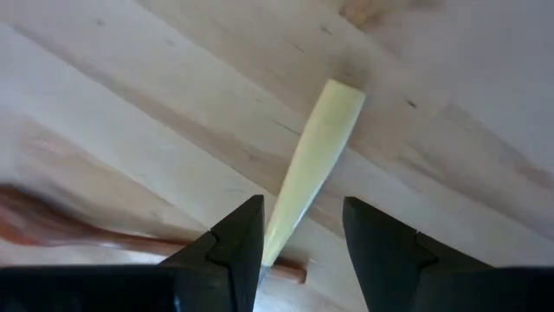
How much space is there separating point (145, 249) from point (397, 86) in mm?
178

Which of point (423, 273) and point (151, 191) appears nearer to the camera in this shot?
point (423, 273)

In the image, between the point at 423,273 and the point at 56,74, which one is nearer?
the point at 423,273

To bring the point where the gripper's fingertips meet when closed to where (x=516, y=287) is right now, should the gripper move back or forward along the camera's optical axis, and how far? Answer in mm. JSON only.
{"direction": "back", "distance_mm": 72}

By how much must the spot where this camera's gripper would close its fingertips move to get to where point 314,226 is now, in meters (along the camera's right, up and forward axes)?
(0.010, -0.020, 0.053)

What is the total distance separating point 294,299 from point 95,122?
0.164 metres

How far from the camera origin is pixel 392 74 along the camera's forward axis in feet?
0.403

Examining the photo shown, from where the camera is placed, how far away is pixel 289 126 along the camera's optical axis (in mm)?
139

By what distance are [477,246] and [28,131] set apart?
0.265m

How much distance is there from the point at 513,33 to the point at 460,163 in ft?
0.190

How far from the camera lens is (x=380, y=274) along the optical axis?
76 mm

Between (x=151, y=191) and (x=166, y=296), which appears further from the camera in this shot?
(x=151, y=191)

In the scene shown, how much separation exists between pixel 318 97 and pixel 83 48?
0.118m

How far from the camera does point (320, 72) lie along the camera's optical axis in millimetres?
127

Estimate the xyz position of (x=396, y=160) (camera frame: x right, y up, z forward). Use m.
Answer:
(0.058, -0.001, 0.139)

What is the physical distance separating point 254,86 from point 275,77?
0.036 ft

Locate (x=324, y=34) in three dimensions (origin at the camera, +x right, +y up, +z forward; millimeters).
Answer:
(19, 53, 120)

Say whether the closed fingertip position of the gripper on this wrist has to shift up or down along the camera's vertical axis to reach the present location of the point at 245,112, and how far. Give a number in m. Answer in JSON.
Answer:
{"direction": "up", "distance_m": 0.042}

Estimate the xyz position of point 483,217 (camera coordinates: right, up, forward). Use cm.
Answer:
(10.7, -3.1, 14.5)

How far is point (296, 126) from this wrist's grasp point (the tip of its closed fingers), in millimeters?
46

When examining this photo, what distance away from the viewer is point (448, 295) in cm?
5.0

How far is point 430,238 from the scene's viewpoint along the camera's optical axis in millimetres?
71

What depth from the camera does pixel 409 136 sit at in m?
0.133

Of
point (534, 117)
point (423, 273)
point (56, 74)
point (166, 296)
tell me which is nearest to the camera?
point (166, 296)

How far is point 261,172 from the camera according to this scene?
0.152 metres

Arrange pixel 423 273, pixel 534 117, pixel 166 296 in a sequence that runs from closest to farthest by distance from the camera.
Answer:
1. pixel 166 296
2. pixel 423 273
3. pixel 534 117

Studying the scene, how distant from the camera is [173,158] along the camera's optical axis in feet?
0.512
